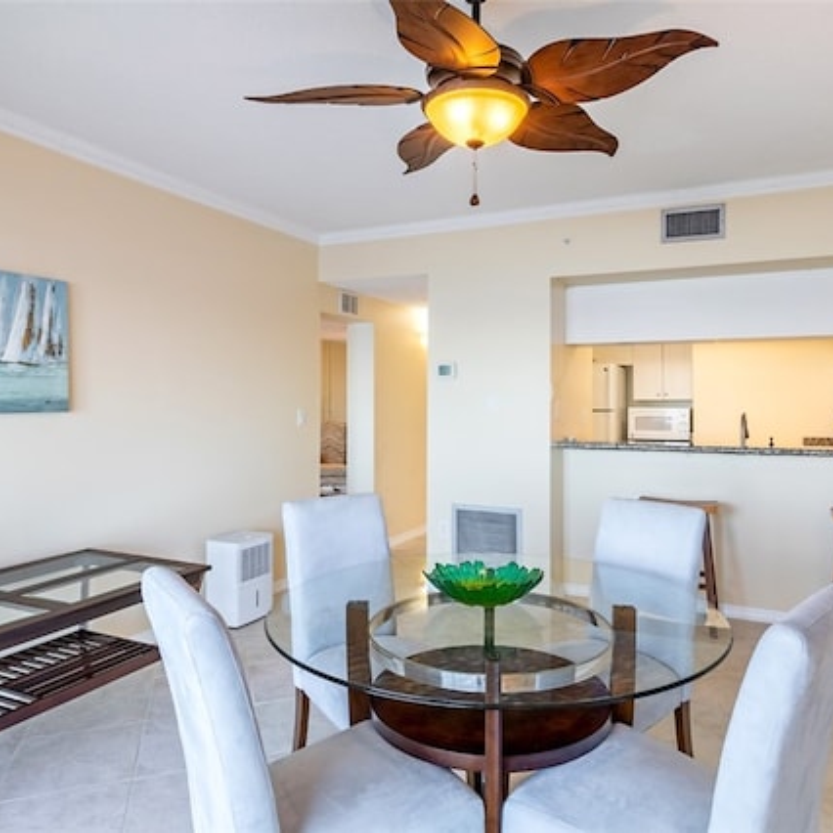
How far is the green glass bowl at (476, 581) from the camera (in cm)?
178.6
